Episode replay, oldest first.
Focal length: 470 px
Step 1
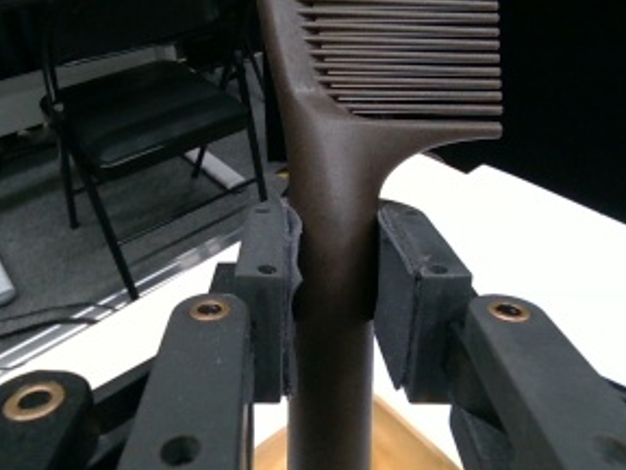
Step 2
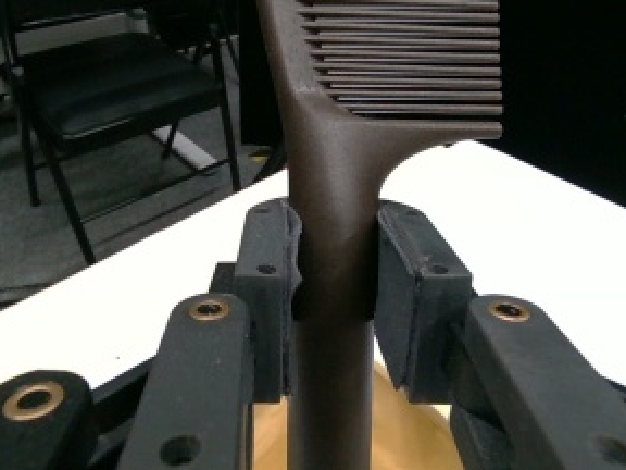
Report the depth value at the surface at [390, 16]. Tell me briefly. It's 10.4 centimetres away.
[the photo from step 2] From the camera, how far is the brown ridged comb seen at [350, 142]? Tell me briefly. 10.1 centimetres, roughly.
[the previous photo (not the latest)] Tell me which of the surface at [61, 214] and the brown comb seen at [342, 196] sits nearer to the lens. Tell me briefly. Closer: the brown comb seen at [342, 196]
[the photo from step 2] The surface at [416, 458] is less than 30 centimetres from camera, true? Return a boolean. true
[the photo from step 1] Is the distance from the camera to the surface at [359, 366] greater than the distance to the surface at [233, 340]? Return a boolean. true
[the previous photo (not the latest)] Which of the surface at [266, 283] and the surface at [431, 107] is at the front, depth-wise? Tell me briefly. The surface at [266, 283], it seems.
